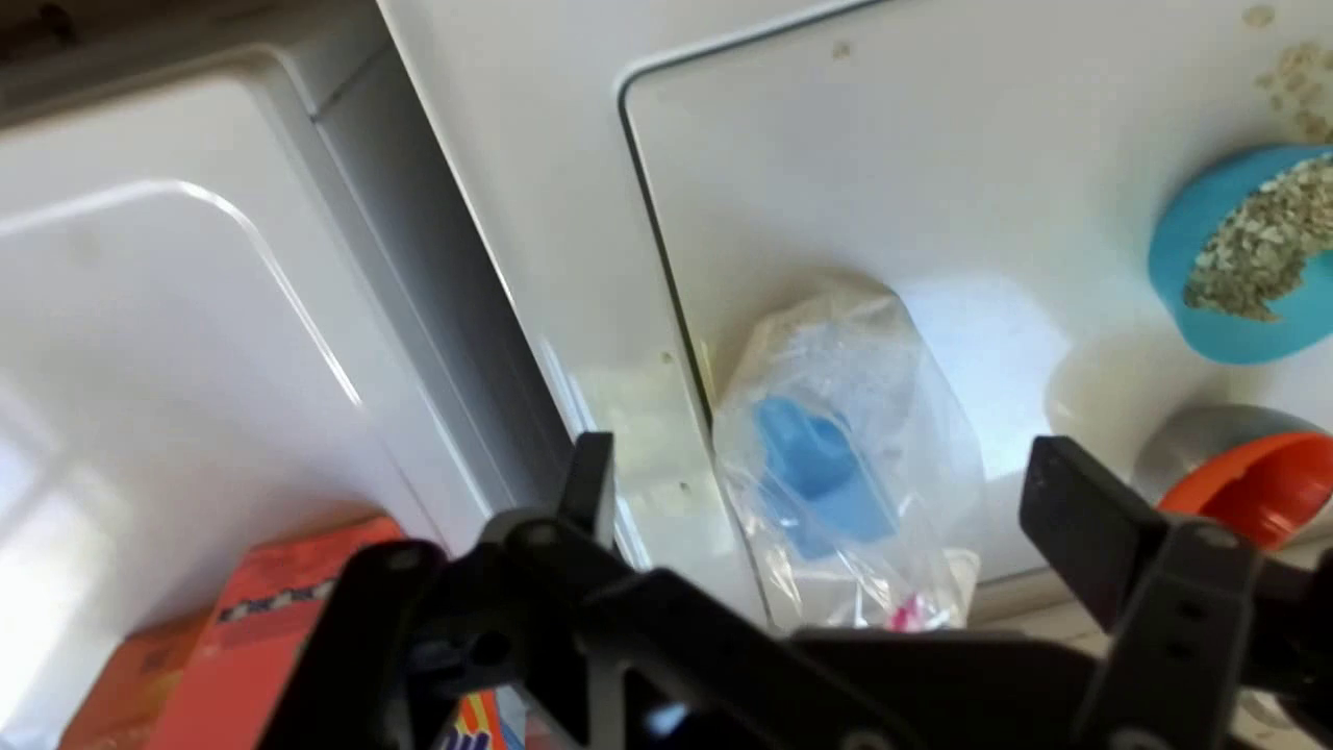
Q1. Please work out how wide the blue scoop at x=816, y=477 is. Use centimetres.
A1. The real width of the blue scoop at x=816, y=477 is roughly 5.8 cm.

